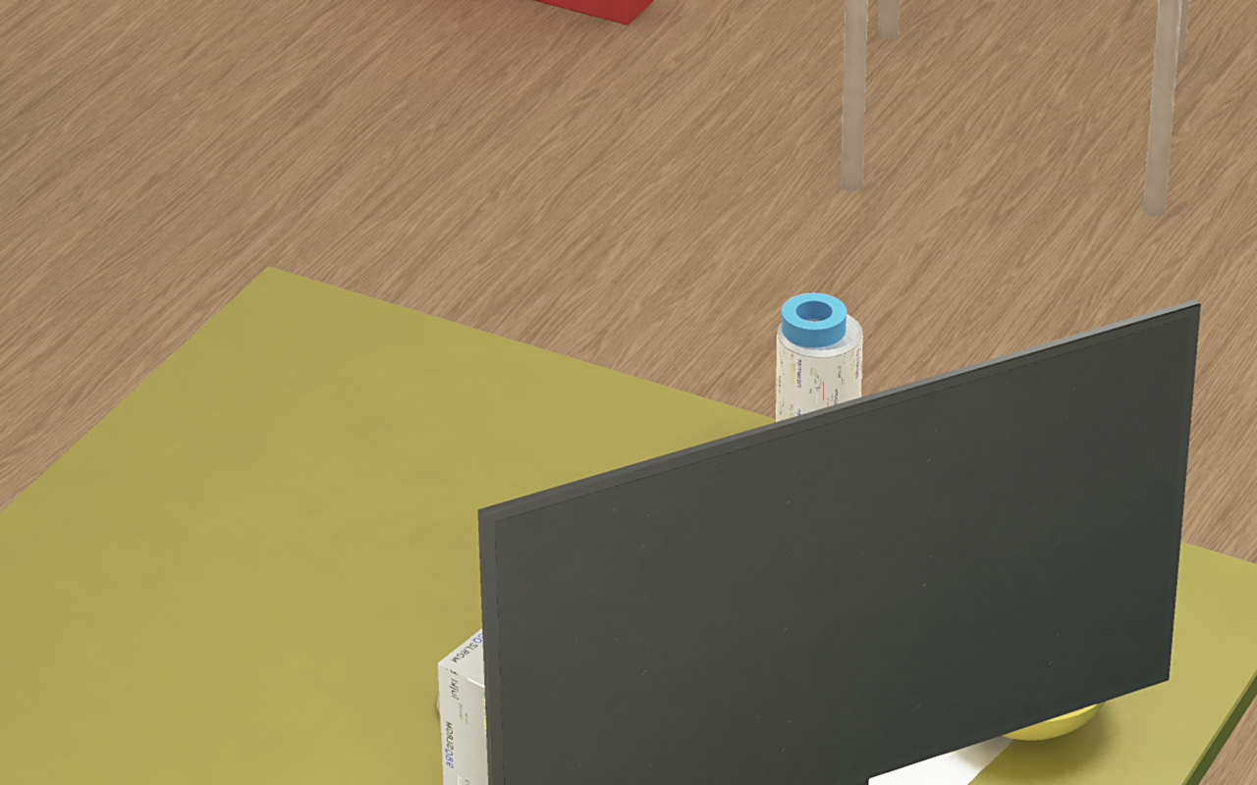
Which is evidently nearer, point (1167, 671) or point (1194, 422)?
point (1167, 671)

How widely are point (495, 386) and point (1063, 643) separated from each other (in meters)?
0.783

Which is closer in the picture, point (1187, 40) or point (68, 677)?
point (68, 677)

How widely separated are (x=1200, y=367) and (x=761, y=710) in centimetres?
195.0

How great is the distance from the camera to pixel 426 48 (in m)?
5.526

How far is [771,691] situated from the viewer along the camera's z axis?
305.8 centimetres

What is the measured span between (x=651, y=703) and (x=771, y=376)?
75.34 inches

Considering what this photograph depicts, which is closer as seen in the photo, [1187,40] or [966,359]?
[966,359]

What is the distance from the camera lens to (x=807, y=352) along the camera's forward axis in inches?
140.47

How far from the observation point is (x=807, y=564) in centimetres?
300.6

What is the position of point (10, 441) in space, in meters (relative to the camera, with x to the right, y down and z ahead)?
(-0.715, 0.056, 4.810)

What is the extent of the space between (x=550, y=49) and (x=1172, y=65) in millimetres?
900

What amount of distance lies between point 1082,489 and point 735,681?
11.81 inches

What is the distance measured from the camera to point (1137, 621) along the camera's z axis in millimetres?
3196

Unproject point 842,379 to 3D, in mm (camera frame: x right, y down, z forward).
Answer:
(184, -11, 3585)

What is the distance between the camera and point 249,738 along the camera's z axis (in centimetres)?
337.9

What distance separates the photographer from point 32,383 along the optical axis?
4.905 meters

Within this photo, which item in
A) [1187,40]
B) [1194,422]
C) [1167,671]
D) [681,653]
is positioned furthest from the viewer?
[1187,40]

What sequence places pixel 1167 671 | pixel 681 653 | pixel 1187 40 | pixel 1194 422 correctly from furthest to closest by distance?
1. pixel 1187 40
2. pixel 1194 422
3. pixel 1167 671
4. pixel 681 653

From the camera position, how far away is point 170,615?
3510 mm

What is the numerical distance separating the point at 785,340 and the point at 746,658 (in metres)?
0.605

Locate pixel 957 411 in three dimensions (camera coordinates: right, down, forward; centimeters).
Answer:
(23.7, 1.4, 299.1)

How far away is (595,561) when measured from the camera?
2912mm
